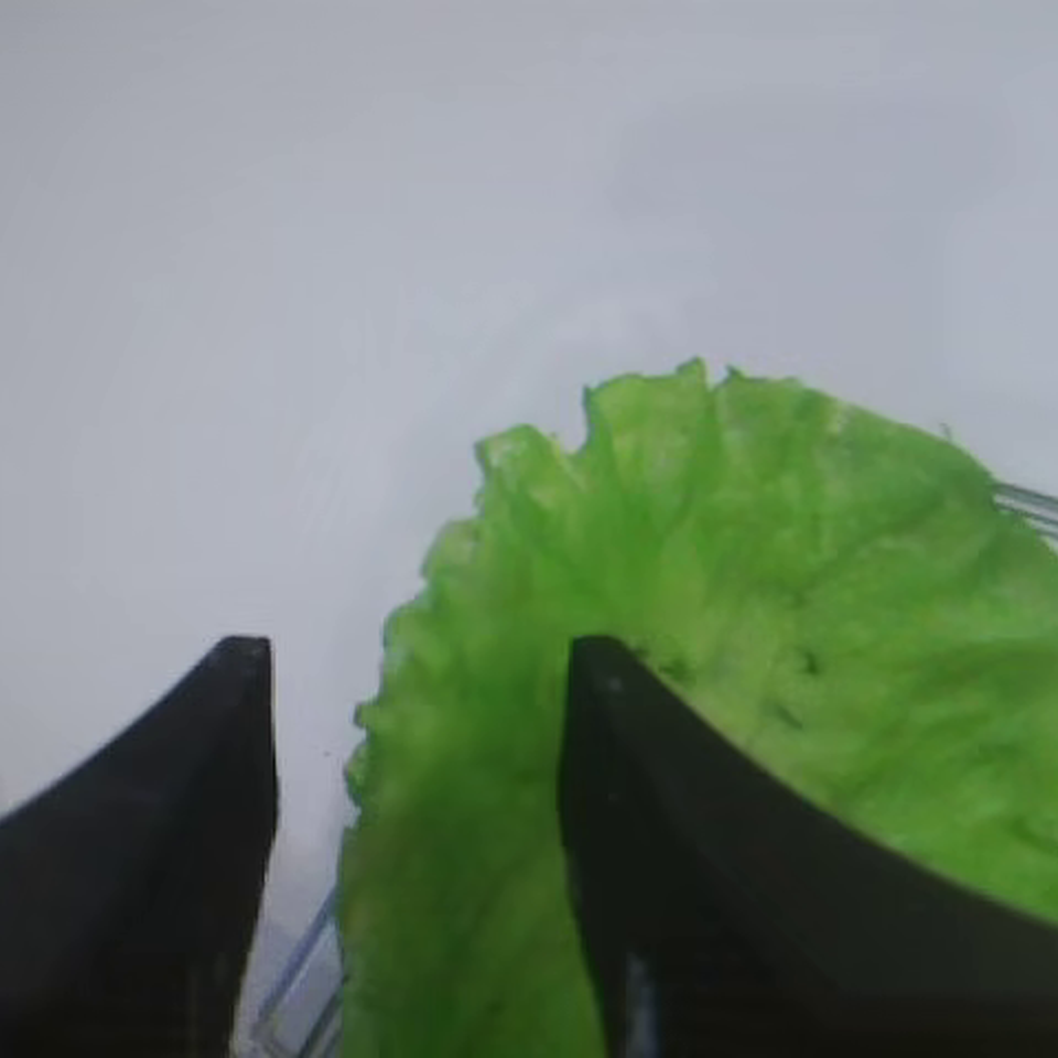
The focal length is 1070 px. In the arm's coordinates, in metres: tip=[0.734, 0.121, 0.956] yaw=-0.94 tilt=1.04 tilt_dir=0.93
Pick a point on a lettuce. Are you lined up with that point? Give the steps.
Lettuce: pixel (803, 556)
Spot straight below the gripper: (416, 716)
Offset right in the image ≈ 0.042 m
Offset up in the image ≈ 0.029 m
Image right, in the arm's axes = (cos(yaw), sin(yaw)) = (cos(-0.94), sin(-0.94)) = (0.590, -0.808)
Image up, in the arm's axes = (-sin(yaw), cos(yaw)) = (0.808, 0.590)
Move = offset right × image right + offset up × image up = 0.042 × (0.590, -0.808) + 0.029 × (0.808, 0.590) = (0.048, -0.017) m
Target = tip + move = (0.734, 0.121) + (0.048, -0.017) = (0.782, 0.104) m
Length of the move = √(0.048² + (-0.017)²) = 0.051 m
Lined up (within 0.02 m)? 0.051 ≥ 0.02, so no
